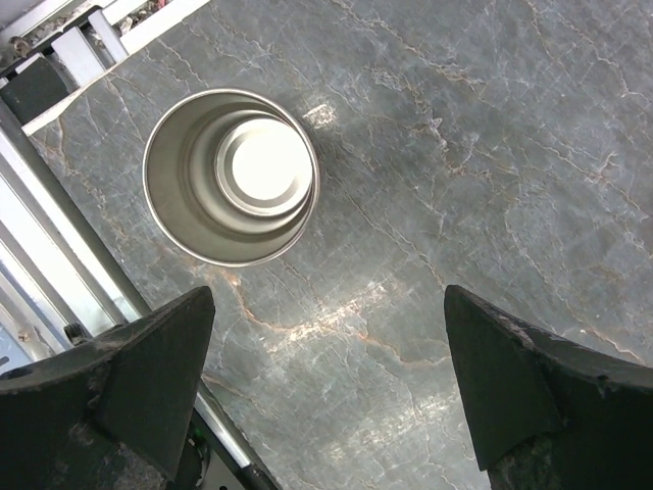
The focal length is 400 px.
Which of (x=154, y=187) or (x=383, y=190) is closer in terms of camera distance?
(x=154, y=187)

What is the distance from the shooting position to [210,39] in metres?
0.232

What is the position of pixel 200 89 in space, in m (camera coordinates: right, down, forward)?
(-0.080, -0.094, 0.240)

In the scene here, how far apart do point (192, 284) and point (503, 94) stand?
233mm

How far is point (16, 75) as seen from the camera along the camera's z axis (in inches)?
10.19

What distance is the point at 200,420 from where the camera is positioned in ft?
0.984

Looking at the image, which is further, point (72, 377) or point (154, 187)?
point (154, 187)

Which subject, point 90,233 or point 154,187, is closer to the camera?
point 154,187

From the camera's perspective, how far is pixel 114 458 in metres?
0.082

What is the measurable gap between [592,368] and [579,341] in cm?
24.2

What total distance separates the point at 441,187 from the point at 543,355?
180 millimetres

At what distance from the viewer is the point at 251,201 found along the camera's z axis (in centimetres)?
25.7

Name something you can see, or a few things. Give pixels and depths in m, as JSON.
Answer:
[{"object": "upright metallic cup", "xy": [232, 177], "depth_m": 0.253}]

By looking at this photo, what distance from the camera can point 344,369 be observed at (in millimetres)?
287

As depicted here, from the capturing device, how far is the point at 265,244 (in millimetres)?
201

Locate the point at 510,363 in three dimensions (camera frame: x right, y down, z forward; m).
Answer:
(0.042, 0.028, 0.094)

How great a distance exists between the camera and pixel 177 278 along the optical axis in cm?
27.1

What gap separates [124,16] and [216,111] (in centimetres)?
11.7
